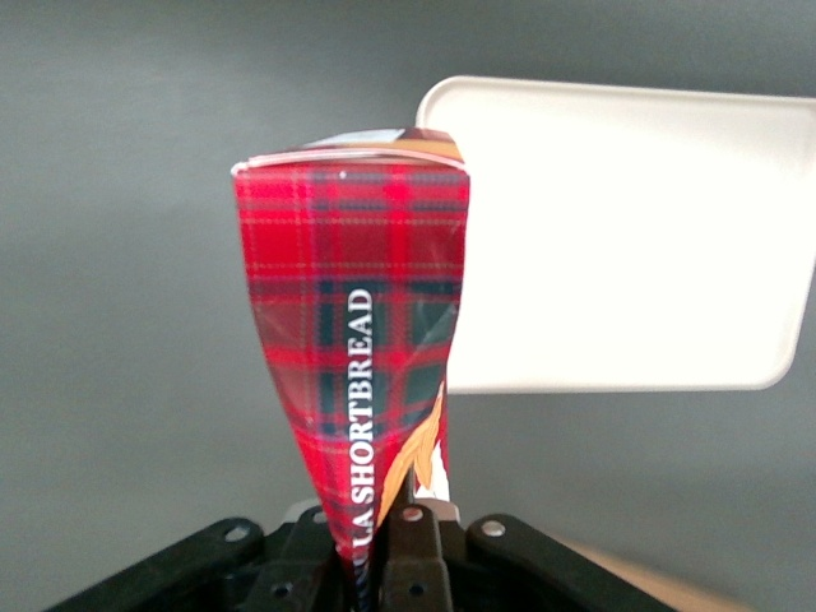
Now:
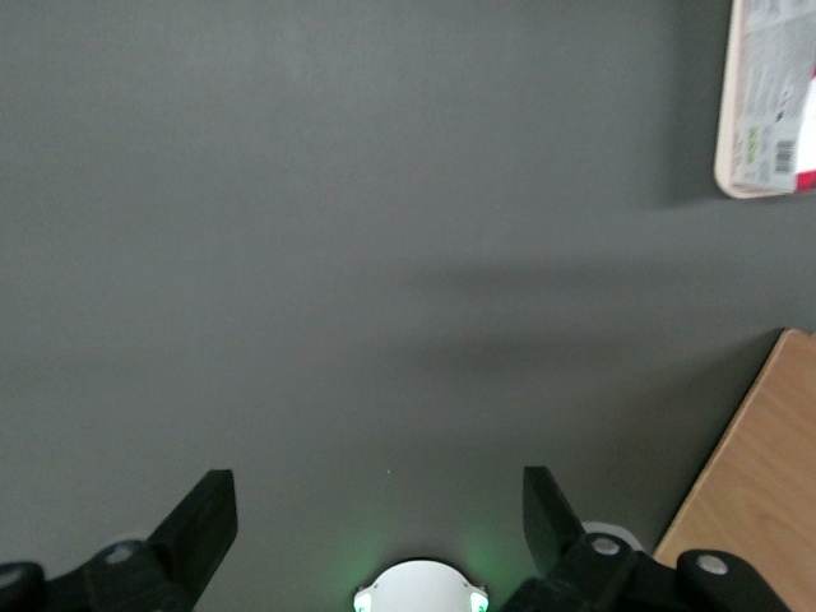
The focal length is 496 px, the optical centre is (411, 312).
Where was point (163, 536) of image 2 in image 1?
on the gripper
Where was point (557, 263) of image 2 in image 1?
[233, 441]
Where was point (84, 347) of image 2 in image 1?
out of view
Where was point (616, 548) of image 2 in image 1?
on the gripper
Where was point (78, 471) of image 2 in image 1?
out of view
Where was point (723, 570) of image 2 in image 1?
on the gripper
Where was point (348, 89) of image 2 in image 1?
out of view
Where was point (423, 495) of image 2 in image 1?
out of view
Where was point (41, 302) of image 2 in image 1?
out of view
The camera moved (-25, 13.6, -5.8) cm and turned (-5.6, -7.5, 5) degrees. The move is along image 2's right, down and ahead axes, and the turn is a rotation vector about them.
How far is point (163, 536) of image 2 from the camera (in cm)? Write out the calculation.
In image 1: it moves with the camera, so can't triangulate
Depth by eye ≈ 11.4 cm
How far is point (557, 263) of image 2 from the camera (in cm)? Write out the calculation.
In image 1: (233, 441)
Lens distortion: small
Without the rotation = (233, 441) rotated by (5.6, 7.5, -5) degrees = (315, 398)
Shift in x = 315 - 557 = -242 px
Pixels from centre = 315 - 411 = -96 px
Depth = (focal length · move right - pixels from centre · move ahead) / shift = (496 · (-25) - (-96) · (-5.8)) / (-242) = (-12400 - 556.8) / (-242) = -12956.8 / (-242) = 53.5 cm
